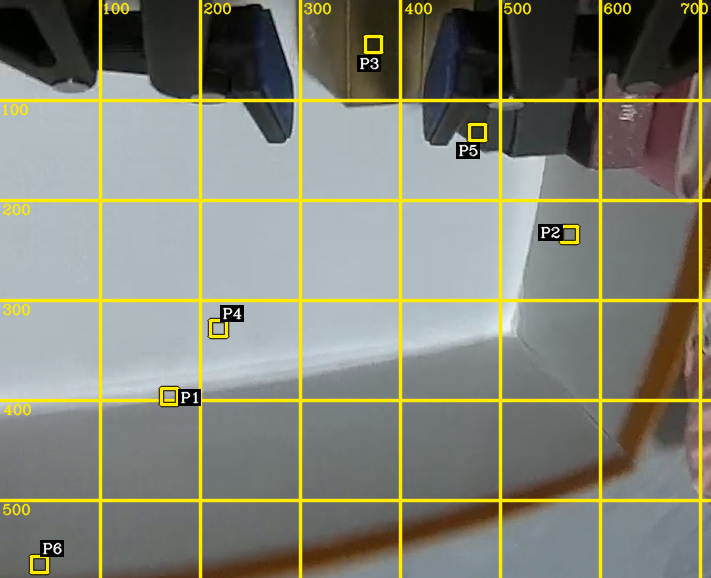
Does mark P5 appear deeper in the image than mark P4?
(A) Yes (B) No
B
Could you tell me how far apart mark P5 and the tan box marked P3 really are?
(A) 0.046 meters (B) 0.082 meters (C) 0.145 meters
A
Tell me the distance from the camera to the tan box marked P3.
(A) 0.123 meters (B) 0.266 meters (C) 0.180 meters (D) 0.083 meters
C
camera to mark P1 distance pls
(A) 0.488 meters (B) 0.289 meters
B
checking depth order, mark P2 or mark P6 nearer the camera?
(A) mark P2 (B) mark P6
B
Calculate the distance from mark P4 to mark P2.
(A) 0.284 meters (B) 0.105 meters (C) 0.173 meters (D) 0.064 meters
C
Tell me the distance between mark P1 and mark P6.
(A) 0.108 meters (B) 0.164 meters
A
